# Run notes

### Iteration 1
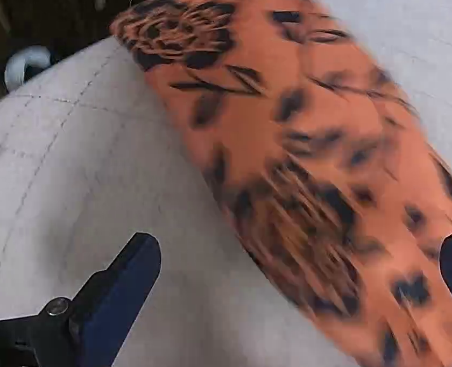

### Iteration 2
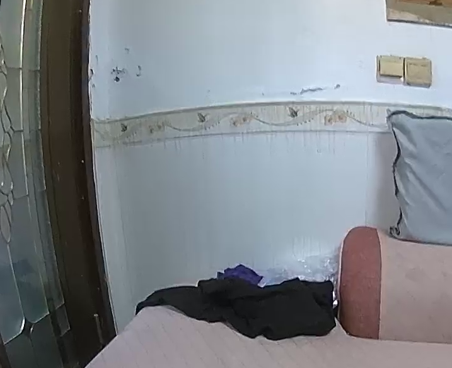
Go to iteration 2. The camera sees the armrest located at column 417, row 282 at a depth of 33.3 in.
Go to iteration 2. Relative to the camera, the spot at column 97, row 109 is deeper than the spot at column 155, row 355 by 21.0 in.
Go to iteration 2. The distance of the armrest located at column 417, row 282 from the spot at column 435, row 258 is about 3.7 in.
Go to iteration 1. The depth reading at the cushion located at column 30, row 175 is 6.1 in.
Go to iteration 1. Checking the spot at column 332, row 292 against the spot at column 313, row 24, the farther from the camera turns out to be the spot at column 313, row 24.
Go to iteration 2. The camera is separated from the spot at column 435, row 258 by 34.8 in.
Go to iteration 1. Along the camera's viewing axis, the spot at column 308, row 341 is 5.6 in out.
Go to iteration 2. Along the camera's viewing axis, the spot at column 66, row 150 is 46.8 in out.
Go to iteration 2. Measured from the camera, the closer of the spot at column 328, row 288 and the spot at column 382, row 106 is the spot at column 328, row 288.
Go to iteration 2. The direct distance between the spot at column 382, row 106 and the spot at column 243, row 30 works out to 19.6 in.
